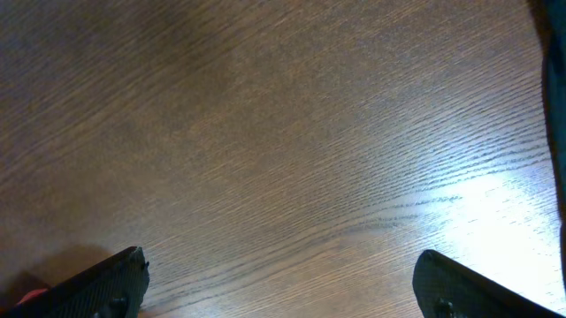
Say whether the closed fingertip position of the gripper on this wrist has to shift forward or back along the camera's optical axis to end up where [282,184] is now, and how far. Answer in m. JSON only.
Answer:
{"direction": "forward", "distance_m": 0.126}

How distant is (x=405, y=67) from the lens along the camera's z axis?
0.19 m

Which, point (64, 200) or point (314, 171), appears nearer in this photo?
point (314, 171)

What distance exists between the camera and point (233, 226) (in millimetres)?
235

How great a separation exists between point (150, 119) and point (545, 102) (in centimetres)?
27.5

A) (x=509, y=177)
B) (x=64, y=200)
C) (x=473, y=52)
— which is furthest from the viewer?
(x=64, y=200)

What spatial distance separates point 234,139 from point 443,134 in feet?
0.49

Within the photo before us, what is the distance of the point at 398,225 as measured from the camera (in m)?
0.22

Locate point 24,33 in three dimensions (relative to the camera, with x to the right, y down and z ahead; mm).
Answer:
(-183, -89, 203)

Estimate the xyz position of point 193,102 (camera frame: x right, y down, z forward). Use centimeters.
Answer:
(-6.3, -4.0, 20.8)

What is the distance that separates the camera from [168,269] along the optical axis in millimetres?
253

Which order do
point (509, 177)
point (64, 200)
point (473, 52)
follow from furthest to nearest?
point (64, 200)
point (509, 177)
point (473, 52)

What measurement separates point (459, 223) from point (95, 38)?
300mm

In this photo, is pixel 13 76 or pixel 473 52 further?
pixel 13 76

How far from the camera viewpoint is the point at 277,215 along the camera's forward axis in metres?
0.23

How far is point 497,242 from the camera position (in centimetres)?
22.1

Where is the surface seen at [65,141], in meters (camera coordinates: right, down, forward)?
(-0.170, -0.013, 0.225)

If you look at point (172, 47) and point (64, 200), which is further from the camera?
point (64, 200)

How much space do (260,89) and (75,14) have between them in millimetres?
138

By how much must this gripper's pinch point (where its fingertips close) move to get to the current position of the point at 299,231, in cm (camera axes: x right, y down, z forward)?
(1.5, 2.5, 13.7)

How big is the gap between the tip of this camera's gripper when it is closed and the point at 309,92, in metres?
0.13

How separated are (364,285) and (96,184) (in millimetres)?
238

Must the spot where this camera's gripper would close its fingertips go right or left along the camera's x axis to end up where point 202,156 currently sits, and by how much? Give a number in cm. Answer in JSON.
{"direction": "left", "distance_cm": 5.9}

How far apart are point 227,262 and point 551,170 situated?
0.836 ft

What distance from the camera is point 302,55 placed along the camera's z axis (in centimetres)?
19.3

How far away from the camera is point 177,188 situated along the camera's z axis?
229mm

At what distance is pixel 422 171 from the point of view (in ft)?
0.69
